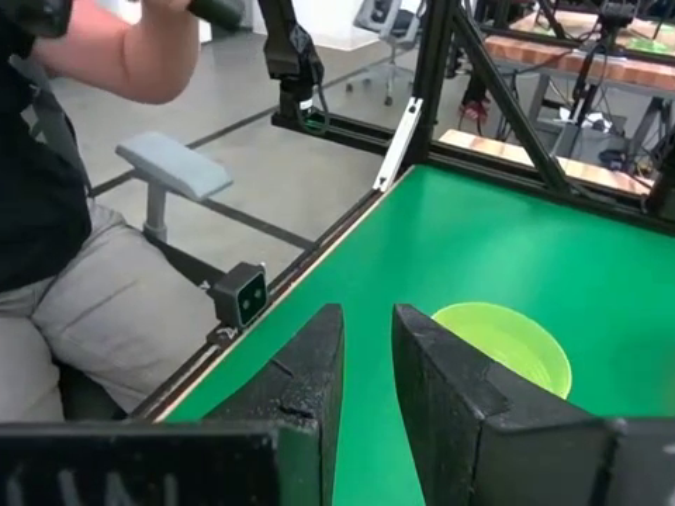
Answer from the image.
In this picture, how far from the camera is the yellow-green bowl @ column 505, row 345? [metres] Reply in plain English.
Around 0.425 m.
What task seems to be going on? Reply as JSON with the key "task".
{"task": "a person seems to be operating a robot gripper over a tabletop"}
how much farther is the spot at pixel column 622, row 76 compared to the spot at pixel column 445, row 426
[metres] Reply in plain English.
Roughly 1.628 m.
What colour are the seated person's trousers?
The seated person's trousers are light grey.
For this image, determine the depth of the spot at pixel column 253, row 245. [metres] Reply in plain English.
Estimated at 2.348 m.
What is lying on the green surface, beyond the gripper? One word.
Bowl
